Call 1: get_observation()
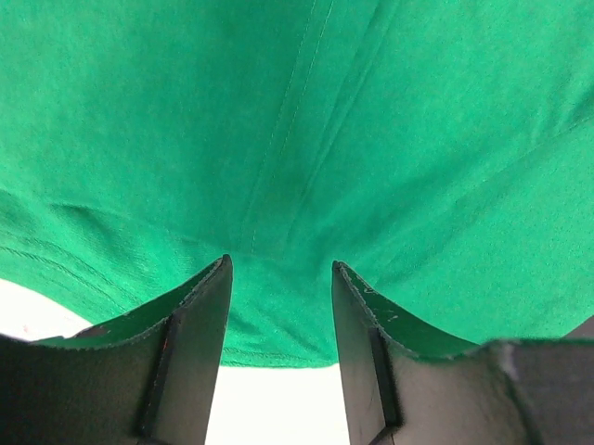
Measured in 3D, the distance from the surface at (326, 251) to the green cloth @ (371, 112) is 6.9 cm.
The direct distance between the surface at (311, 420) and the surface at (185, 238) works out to 18.0 cm.
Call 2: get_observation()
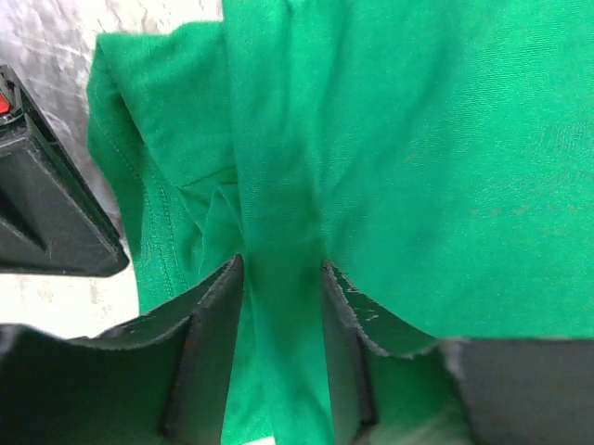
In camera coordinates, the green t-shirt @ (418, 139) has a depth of 14.0 cm.
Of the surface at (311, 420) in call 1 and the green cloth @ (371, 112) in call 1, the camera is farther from the surface at (311, 420) in call 1.
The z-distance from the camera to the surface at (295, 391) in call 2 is 16.3 cm.
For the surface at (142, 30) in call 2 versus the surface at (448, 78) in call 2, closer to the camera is the surface at (448, 78) in call 2.
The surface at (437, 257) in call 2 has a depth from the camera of 14.5 cm.
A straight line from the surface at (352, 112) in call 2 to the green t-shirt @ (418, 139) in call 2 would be 2.8 cm long.
